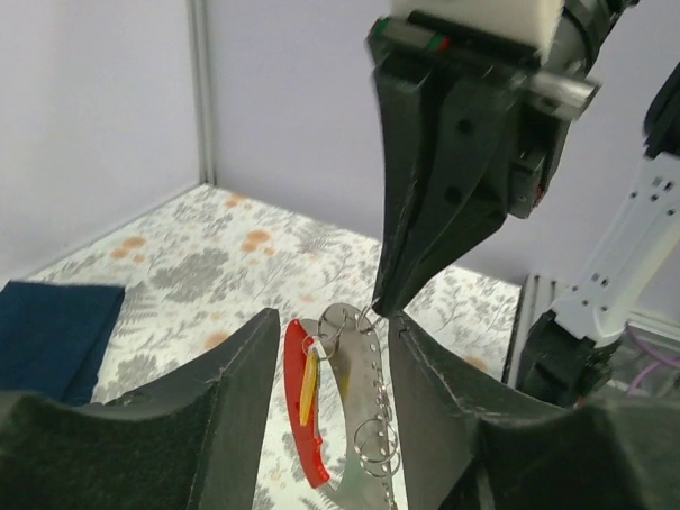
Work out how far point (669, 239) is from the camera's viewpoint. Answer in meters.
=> 0.403 meters
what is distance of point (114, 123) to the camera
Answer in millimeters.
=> 761 millimeters
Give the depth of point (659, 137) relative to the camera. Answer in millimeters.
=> 380 millimeters
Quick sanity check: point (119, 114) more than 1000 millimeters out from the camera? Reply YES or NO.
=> NO
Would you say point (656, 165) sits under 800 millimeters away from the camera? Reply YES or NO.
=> YES
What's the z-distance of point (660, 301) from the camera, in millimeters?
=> 744 millimeters
